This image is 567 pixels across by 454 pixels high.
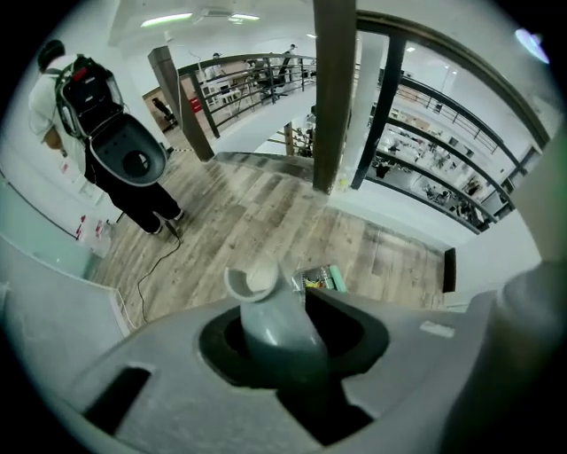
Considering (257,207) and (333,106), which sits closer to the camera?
(333,106)

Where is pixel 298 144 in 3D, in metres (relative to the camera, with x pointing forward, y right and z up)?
(3.946, 0.358, 2.650)

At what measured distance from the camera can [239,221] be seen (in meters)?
0.919

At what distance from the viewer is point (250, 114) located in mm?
1802

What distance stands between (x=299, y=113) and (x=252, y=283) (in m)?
3.647

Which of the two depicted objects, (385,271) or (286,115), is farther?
(286,115)

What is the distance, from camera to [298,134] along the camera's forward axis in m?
3.566

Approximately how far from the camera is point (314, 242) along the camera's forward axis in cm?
79.4

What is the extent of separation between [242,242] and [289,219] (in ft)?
1.129

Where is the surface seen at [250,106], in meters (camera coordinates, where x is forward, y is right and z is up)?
(1.652, -0.579, 1.869)

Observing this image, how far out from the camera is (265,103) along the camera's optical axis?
2095mm

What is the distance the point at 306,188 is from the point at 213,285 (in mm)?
937

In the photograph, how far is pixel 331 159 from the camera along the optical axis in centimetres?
69.3

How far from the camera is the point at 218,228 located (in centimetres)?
90.9

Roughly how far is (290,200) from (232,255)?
547 mm

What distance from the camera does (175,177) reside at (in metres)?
1.336

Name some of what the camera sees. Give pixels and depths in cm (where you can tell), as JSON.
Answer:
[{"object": "dark pillar", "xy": [334, 93]}, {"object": "pan", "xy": [321, 279], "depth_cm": 65.7}]

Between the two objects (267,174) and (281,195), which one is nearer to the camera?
(281,195)
